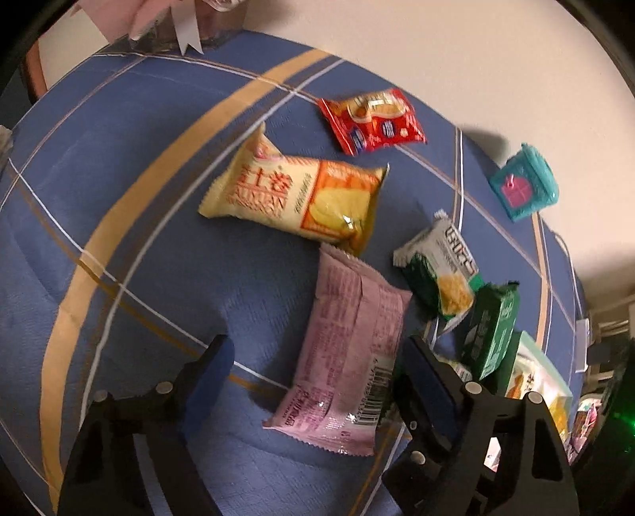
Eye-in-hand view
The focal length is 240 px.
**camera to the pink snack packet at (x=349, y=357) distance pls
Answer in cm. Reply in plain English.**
The pink snack packet at (x=349, y=357) lies at roughly 10.7 centimetres from the camera.

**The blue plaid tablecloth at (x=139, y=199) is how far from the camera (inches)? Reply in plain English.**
Looking through the camera, the blue plaid tablecloth at (x=139, y=199) is about 5.0 inches away.

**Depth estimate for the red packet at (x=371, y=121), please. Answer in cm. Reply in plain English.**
The red packet at (x=371, y=121) appears at a camera distance of 16.7 centimetres.

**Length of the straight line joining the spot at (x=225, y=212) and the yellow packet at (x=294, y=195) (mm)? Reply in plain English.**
The distance of the spot at (x=225, y=212) from the yellow packet at (x=294, y=195) is about 42 millimetres.

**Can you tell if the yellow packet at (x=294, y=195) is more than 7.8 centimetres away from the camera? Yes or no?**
Yes

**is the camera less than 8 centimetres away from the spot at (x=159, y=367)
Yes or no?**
No

